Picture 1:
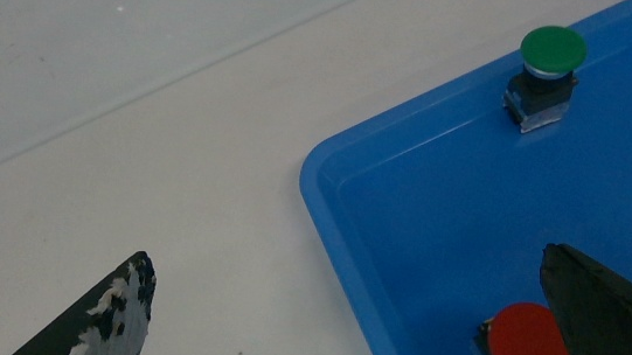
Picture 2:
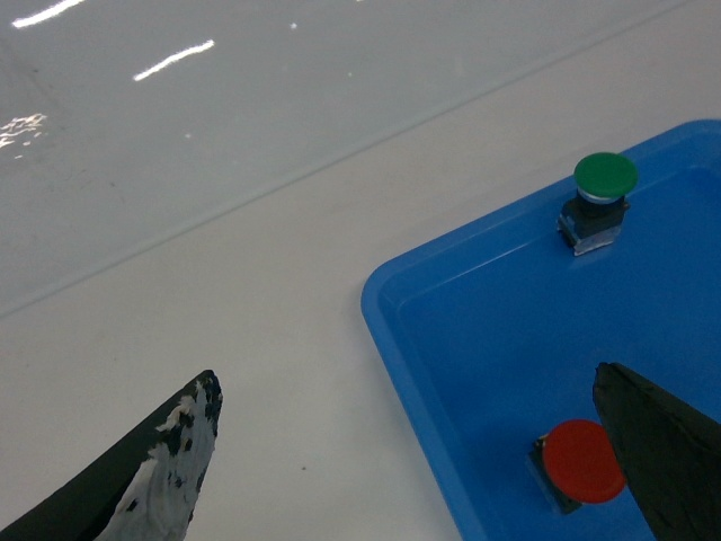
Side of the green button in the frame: right.
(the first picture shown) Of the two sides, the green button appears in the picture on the right.
